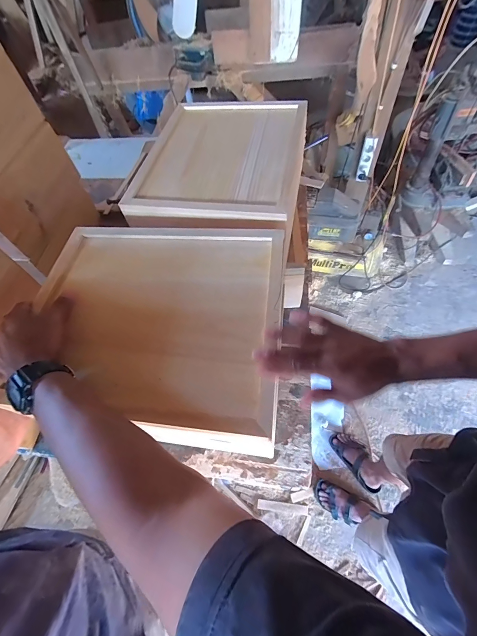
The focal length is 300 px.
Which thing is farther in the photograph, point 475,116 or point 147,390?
point 475,116

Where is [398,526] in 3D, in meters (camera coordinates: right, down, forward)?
(0.275, 0.359, 0.509)

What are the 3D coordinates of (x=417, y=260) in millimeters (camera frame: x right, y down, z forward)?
(1004, -325, 1663)

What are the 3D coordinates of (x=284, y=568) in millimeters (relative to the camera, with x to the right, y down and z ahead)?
(26, 141, 167)

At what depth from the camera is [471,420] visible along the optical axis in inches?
51.28

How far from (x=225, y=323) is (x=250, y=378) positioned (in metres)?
0.08

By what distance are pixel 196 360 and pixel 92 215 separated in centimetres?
75.0

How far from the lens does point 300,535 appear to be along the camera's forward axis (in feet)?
3.80

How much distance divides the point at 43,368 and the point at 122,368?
84 mm

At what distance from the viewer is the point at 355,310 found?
5.189 feet

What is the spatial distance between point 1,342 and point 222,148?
0.48 m

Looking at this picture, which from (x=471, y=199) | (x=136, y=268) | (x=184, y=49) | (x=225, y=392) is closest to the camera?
(x=225, y=392)

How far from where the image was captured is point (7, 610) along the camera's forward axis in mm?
341

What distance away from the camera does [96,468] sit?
0.801ft

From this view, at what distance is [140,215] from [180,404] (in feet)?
1.17

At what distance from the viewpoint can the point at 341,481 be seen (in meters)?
1.22

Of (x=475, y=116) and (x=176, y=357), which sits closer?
(x=176, y=357)

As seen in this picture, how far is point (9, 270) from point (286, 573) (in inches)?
24.67

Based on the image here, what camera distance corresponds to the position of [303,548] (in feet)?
3.75

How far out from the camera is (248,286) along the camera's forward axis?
16.26 inches

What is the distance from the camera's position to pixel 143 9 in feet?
3.53

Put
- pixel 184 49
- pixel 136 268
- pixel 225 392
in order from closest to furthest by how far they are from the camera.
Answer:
pixel 225 392 → pixel 136 268 → pixel 184 49

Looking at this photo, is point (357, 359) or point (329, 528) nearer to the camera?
point (357, 359)
